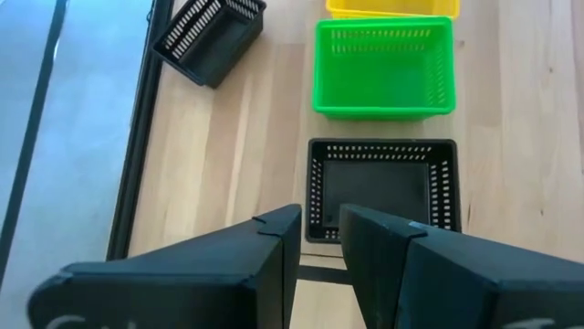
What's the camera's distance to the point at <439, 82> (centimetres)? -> about 35.8 centimetres
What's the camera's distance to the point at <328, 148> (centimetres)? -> about 36.2 centimetres
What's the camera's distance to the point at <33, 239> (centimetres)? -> about 135.0 centimetres
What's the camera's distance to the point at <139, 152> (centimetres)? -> about 46.5 centimetres
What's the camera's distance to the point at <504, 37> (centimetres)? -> about 45.1 centimetres
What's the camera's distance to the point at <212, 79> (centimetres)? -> about 45.5 centimetres
